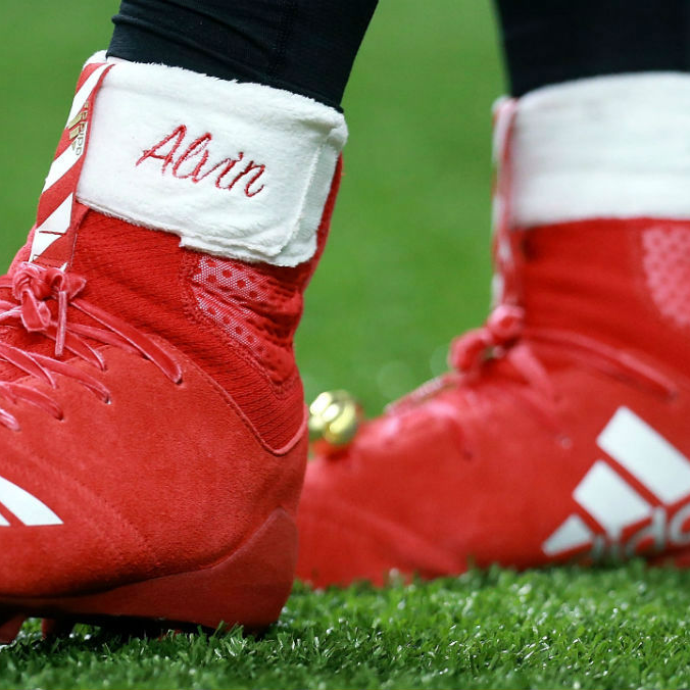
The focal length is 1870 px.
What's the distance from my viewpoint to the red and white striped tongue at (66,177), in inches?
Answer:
about 34.2 in
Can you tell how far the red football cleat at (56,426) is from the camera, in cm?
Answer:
about 82.2 cm
